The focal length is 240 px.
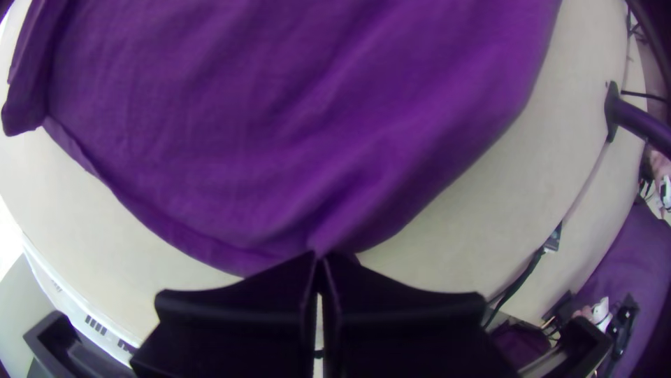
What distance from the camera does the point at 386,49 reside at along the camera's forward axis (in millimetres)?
88

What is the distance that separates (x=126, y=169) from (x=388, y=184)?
0.485 feet

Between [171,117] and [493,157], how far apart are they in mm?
175

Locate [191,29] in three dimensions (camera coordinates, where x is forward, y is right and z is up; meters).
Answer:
(0.081, -0.059, 0.076)

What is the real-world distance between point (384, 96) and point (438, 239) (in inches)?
3.69

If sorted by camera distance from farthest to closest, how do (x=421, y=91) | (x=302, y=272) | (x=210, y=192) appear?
(x=210, y=192), (x=421, y=91), (x=302, y=272)

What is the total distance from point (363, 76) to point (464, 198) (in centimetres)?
9.0

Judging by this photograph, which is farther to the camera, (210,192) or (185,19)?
(210,192)

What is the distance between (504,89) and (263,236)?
15.4cm

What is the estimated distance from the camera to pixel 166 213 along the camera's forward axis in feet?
0.410

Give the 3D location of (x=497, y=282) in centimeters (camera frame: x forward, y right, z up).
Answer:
(16.5, 16.4, -8.1)

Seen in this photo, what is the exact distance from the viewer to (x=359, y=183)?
0.110 metres

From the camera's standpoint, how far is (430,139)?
100 mm

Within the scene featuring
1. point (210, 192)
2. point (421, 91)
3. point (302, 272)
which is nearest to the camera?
point (302, 272)

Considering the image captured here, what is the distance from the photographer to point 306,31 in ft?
0.277

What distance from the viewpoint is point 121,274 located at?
16.3 centimetres

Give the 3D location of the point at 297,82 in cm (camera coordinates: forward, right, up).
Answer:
(9.6, -0.9, 4.7)

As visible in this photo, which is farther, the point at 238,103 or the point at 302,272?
the point at 238,103

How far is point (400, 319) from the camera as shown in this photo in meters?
0.037

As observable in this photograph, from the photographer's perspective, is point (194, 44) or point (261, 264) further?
point (261, 264)

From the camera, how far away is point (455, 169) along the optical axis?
113 mm

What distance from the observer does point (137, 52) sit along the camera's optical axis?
0.082 m

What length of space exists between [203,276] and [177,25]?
159 mm
